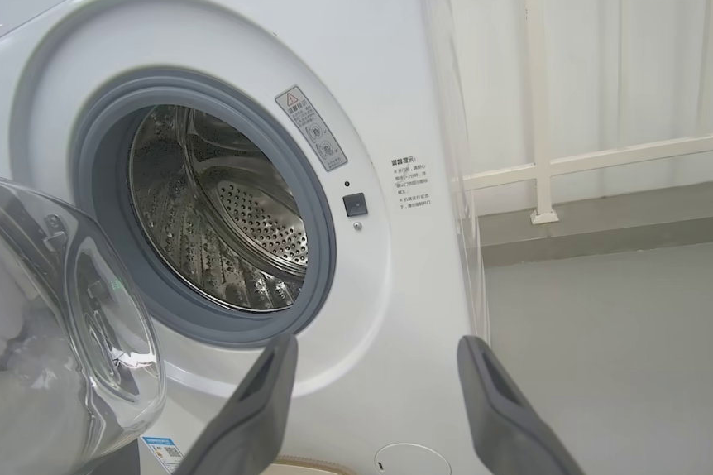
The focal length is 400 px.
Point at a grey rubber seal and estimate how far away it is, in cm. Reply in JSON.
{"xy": [150, 88], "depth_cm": 38.1}
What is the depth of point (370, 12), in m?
0.296
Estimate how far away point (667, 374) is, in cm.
67.1
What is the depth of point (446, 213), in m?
0.359
